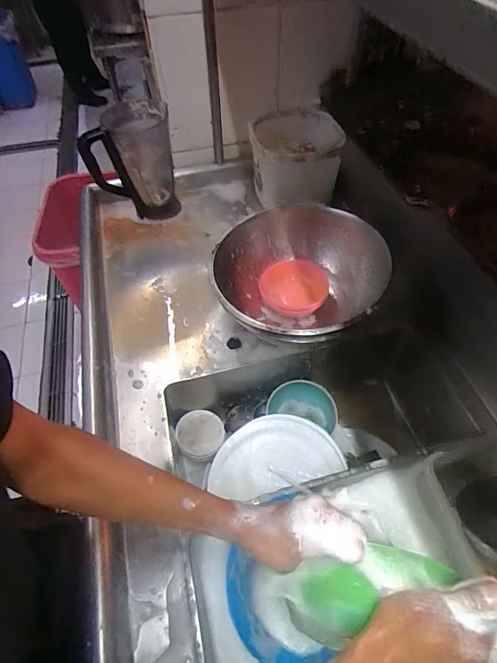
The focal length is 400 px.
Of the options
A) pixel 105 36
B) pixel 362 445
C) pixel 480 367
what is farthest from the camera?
pixel 105 36

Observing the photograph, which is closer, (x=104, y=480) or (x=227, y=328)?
(x=104, y=480)

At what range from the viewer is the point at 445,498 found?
22.48 inches

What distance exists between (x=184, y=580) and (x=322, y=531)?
0.29m

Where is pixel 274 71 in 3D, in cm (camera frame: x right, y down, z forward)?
(7.4, -72.9, 112.3)

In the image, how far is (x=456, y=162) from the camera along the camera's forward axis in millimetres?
767

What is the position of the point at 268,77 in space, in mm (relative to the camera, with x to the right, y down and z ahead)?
(58, -738, 1164)

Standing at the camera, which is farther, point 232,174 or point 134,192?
point 232,174

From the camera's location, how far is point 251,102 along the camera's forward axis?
4.314 feet

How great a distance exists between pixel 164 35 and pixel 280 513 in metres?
1.05

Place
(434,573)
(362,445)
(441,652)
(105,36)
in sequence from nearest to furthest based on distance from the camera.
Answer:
(441,652) < (434,573) < (362,445) < (105,36)

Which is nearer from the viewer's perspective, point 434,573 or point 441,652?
point 441,652

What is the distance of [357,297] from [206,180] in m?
0.56

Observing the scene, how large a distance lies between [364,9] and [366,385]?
0.76 meters

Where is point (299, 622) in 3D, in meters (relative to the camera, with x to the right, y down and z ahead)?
(0.052, 0.301, 0.418)

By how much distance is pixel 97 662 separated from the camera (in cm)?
46.0

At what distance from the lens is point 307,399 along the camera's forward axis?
852 mm

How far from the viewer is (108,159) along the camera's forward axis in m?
0.94

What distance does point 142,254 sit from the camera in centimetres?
98.9

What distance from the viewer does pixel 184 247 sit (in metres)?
0.96

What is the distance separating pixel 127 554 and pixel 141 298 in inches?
19.78

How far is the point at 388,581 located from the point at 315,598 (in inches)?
3.02

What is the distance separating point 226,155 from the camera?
114.3 centimetres
